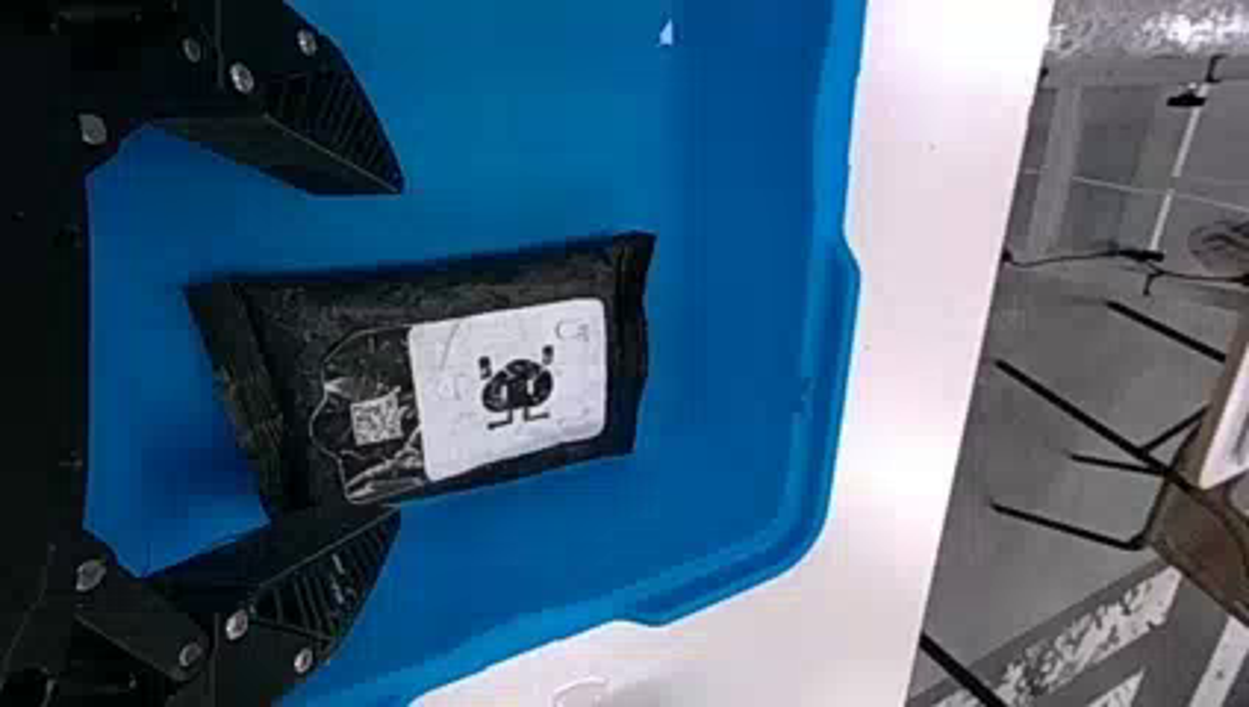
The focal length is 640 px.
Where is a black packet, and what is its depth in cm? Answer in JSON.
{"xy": [422, 381], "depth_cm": 19.9}
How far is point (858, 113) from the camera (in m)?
0.277
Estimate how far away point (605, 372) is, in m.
0.235
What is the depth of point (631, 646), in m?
0.335
